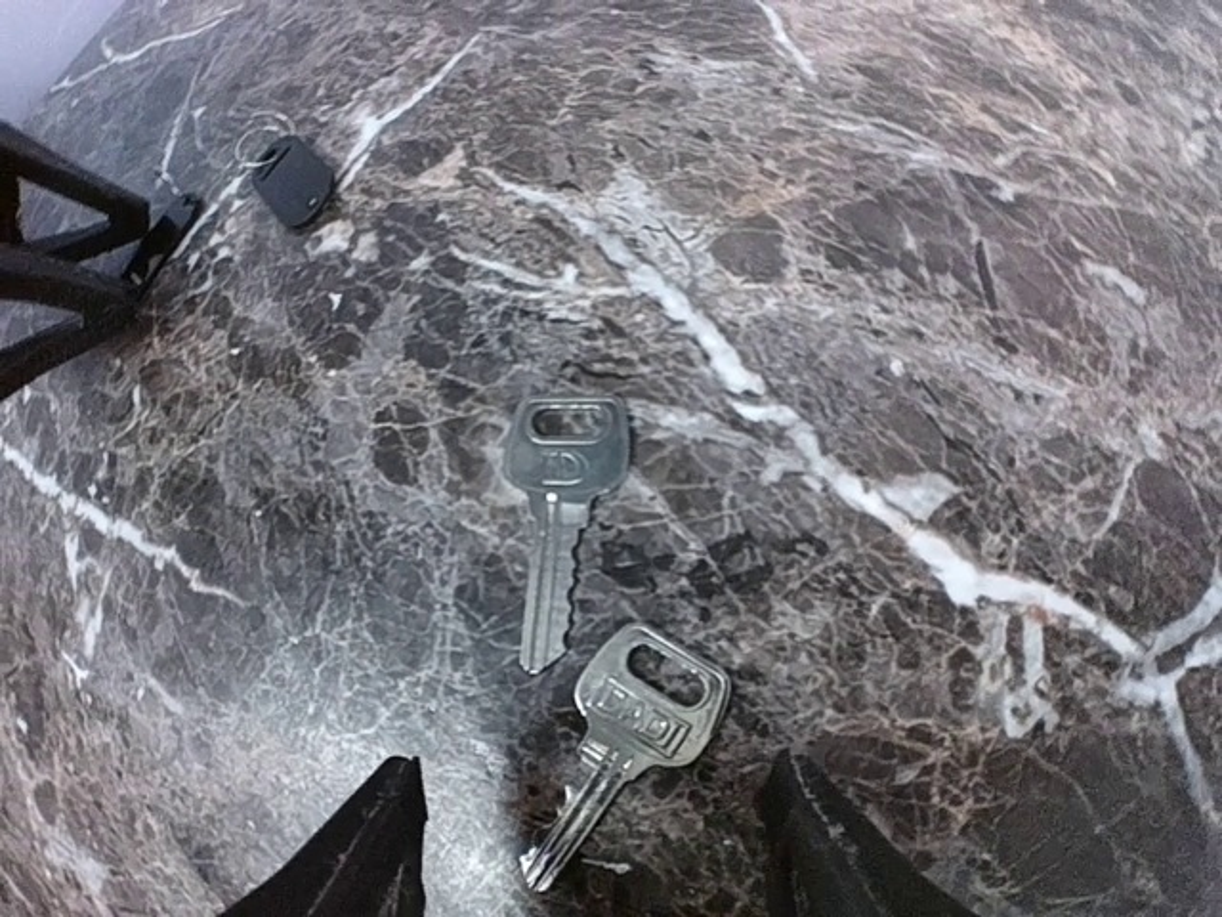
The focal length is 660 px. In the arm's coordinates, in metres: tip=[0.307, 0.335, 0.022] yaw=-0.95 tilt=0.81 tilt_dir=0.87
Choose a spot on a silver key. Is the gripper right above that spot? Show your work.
Silver key: pixel (566, 449)
Spot straight below the gripper: (611, 781)
Error right in the picture ~ -0.008 m
Error up in the picture ~ 0.061 m
Picture right, in the arm's axes = (cos(yaw), sin(yaw)) = (cos(-0.95), sin(-0.95)) = (0.582, -0.813)
Picture up, in the arm's axes = (-sin(yaw), cos(yaw)) = (0.813, 0.582)
Move = error right * picture right + error up * picture up = -0.008 * (0.582, -0.813) + 0.061 * (0.813, 0.582) = (0.045, 0.042) m
Target = tip + move = (0.307, 0.335) + (0.045, 0.042) = (0.352, 0.377) m
Distance to move = sqrt(0.045**2 + 0.042**2) = 0.062 m
Lined up (within 0.02 m)? 0.062 >= 0.02, so no
